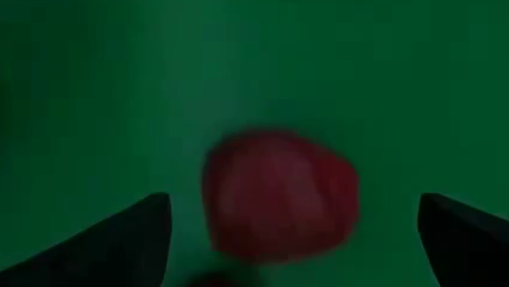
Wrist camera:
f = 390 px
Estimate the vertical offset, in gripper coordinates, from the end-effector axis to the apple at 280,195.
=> Move the gripper 4 centimeters down.
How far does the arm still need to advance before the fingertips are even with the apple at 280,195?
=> Roughly 9 centimeters ahead of the tips.
